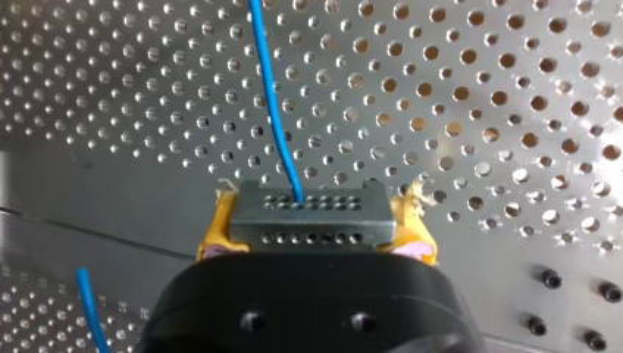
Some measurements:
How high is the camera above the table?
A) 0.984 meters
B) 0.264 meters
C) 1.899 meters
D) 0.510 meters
B
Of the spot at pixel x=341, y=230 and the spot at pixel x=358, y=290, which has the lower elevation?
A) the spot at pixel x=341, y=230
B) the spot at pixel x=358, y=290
A
